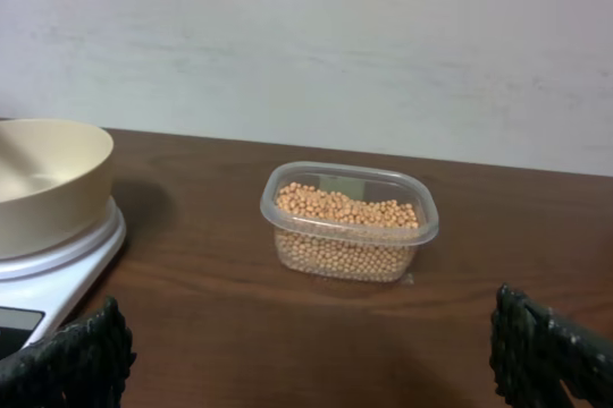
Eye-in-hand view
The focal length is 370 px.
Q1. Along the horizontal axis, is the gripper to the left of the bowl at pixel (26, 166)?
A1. no

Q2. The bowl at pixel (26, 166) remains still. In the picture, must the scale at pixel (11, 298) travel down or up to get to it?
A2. up

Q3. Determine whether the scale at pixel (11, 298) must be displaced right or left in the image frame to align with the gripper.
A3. right

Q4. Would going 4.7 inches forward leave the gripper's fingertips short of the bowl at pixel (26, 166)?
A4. yes

